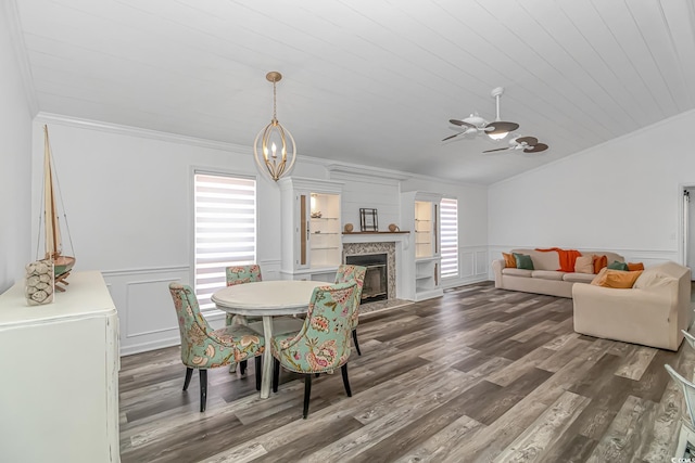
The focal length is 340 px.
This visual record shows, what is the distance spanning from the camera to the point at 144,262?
3.93 meters

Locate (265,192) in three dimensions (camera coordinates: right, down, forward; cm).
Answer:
(-119, -57, 490)

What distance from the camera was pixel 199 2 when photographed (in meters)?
2.31

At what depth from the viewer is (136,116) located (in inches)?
141

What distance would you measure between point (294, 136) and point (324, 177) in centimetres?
113

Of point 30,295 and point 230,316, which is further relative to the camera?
point 230,316

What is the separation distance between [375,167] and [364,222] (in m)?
1.07

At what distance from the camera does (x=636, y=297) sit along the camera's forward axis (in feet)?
13.0

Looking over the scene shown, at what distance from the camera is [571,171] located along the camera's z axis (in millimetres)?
7605

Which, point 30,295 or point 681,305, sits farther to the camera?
point 681,305

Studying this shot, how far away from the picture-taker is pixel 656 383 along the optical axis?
9.82 feet

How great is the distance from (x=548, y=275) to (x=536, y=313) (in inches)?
70.0

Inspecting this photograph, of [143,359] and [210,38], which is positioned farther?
[143,359]

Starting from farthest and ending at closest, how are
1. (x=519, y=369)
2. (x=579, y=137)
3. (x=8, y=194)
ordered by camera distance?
(x=579, y=137)
(x=519, y=369)
(x=8, y=194)

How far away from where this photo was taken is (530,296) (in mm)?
6832

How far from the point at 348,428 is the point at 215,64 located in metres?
3.13

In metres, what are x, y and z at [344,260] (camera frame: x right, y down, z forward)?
(-0.05, 0.50, 5.77)

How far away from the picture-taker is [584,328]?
4.37 meters

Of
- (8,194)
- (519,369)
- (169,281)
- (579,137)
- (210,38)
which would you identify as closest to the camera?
(8,194)

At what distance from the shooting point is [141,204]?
389cm

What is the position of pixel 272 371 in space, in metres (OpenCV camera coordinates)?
(-0.66, 1.22, 2.96)

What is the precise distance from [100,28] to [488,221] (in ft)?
28.5

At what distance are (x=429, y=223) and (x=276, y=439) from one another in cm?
542
